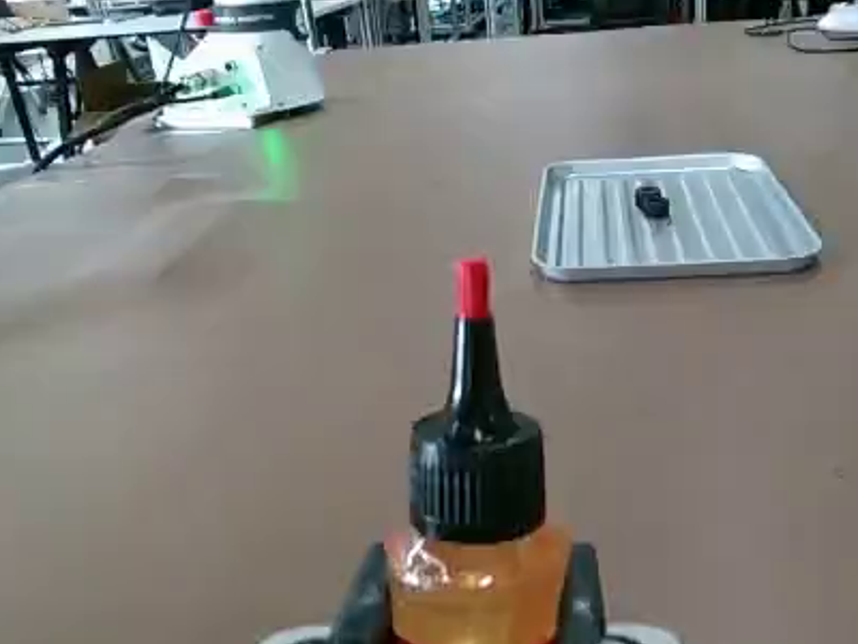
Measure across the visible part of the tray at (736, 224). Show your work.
True size ≈ 20.0 cm
Edges: (537, 221), (801, 211)
Apparent size = √((801 − 537)² + (221 − 211)²) = 264 px
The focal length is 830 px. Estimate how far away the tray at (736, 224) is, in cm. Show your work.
Depth = focal length × true size ÷ apparent size = 830 × 20.0 ÷ 264 = 62.9 cm
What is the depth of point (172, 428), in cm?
43.1
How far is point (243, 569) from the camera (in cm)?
33.2
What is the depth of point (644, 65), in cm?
132.0
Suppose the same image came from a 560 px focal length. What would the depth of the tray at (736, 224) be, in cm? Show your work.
Depth = focal length × true size ÷ apparent size = 560 × 20.0 ÷ 264 = 42.4 cm
